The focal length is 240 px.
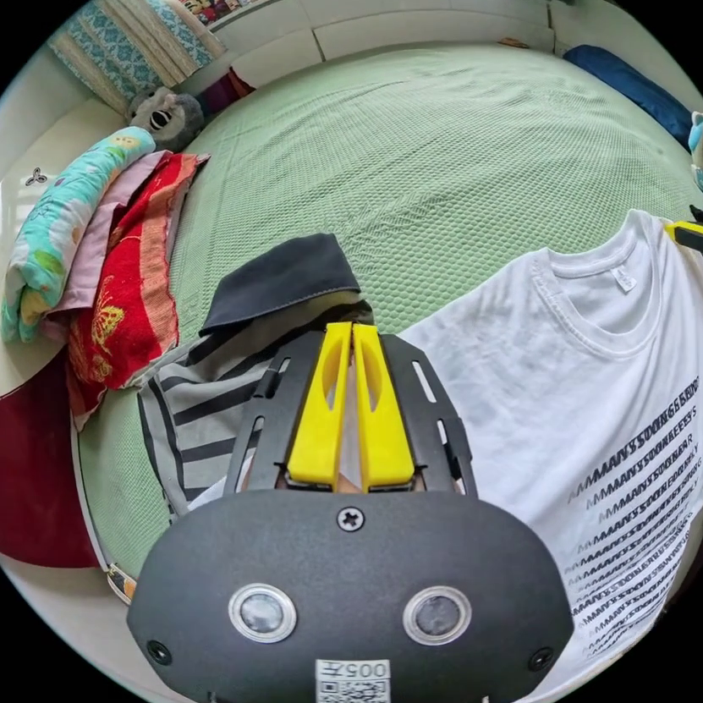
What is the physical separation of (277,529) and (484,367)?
19.5cm

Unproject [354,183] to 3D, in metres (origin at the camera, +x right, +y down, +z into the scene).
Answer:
(0.003, -0.228, 0.276)

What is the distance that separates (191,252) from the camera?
375 millimetres

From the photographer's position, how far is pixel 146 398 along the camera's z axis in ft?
0.754

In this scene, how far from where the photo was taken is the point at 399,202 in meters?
0.245

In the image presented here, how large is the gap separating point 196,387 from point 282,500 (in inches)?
7.75

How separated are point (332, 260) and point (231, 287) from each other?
101 mm

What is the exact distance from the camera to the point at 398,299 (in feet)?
0.722

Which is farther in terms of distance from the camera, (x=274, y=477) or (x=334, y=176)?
(x=334, y=176)

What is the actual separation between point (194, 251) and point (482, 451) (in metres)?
0.529

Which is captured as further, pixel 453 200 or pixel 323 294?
pixel 453 200

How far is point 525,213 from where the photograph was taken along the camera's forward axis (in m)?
0.201

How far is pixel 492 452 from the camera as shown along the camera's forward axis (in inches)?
6.72

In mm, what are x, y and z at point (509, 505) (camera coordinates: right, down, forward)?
(138, 138, 156)

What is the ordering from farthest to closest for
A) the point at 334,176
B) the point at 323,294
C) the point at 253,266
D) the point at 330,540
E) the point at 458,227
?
1. the point at 334,176
2. the point at 458,227
3. the point at 253,266
4. the point at 323,294
5. the point at 330,540

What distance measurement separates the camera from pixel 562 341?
170 millimetres

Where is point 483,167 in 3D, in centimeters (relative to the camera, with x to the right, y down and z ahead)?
(17.5, -24.1, 22.6)

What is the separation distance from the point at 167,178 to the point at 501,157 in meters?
0.744

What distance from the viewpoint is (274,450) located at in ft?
0.225

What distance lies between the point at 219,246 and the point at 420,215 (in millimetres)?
327

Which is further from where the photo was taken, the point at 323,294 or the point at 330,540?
the point at 323,294

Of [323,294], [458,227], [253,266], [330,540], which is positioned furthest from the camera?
[458,227]

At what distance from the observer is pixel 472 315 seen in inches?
7.78
